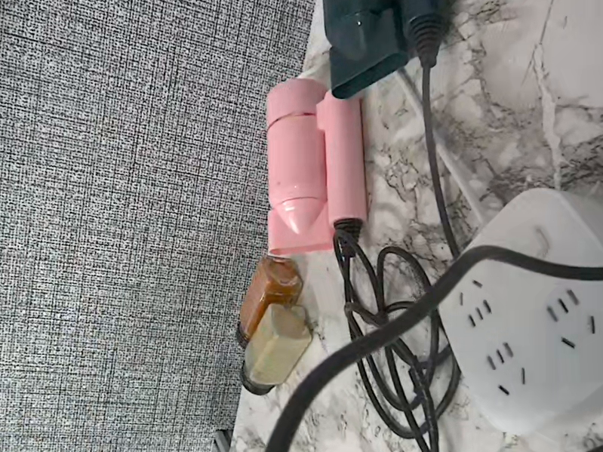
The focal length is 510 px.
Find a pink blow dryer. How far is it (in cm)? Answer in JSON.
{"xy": [317, 142], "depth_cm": 47.9}
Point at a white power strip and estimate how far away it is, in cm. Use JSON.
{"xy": [563, 347], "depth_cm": 23.4}
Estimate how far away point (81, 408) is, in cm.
71.3
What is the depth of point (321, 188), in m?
0.47
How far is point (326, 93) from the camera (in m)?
0.48
